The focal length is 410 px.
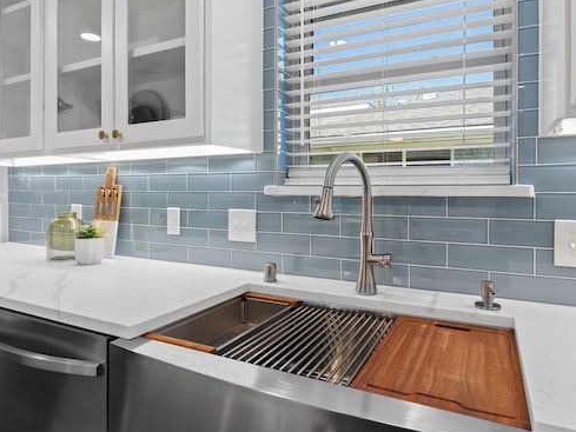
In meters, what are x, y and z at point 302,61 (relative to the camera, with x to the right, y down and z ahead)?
(0.05, -0.58, 1.50)

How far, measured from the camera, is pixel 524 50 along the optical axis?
116 centimetres

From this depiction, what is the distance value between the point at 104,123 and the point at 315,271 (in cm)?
94

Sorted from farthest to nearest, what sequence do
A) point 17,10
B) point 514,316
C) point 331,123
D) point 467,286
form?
point 17,10 > point 331,123 > point 467,286 > point 514,316

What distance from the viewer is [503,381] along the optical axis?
2.60ft

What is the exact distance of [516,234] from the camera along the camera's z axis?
3.89ft

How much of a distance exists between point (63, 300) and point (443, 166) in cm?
121

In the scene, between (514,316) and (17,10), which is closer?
(514,316)

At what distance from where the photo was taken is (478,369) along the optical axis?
85cm

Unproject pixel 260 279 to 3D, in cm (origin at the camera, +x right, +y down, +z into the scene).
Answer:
(-10, 22, 146)

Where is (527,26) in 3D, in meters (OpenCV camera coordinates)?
(0.69, -0.55, 1.15)

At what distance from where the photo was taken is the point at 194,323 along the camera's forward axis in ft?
3.80

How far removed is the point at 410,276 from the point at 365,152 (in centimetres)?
45

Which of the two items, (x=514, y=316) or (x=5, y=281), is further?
(x=5, y=281)

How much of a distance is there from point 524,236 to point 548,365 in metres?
0.50

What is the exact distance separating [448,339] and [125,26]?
4.69 feet

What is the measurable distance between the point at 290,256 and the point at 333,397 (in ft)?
2.67

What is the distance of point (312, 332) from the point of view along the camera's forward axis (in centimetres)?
109

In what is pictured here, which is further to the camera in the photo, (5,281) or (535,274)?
(5,281)

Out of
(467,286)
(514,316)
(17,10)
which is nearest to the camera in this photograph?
(514,316)

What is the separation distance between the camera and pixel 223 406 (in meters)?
0.79

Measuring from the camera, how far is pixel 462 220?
125 cm

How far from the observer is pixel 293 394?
0.73m
